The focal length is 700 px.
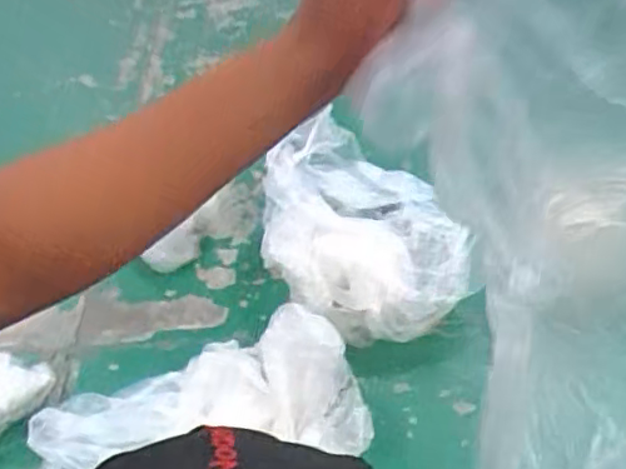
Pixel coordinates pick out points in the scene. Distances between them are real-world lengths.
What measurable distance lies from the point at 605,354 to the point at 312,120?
62.5 centimetres

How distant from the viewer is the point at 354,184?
109.3 centimetres

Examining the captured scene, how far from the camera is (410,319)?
0.912m

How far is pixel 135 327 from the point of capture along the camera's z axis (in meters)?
0.992

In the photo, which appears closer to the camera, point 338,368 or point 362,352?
point 338,368

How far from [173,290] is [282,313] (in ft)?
0.929

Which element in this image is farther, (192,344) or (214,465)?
(192,344)

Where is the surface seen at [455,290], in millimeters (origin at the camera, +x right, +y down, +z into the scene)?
(190, 75, 924)

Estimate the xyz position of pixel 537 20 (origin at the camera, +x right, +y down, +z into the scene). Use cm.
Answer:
(11.6, -11.0, 35.4)

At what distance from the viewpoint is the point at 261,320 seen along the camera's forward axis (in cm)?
99.7

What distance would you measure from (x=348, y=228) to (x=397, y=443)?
0.291 meters

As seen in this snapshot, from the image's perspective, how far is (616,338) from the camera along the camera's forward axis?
0.596 meters

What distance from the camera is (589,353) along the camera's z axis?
22.71 inches

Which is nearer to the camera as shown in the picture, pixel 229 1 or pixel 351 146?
pixel 351 146

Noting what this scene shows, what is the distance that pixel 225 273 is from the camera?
3.480 ft

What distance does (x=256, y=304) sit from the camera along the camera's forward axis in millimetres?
1019

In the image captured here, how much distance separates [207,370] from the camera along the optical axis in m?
0.848

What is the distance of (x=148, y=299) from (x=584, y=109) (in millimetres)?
747

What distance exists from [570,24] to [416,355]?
24.38 inches

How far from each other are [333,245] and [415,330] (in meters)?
0.156

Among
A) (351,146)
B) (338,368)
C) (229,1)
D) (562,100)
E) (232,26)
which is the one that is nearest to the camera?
(562,100)

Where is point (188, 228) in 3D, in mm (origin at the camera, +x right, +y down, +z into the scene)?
(-193, -10, 1106)

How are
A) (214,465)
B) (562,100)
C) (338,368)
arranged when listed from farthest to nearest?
(338,368)
(562,100)
(214,465)
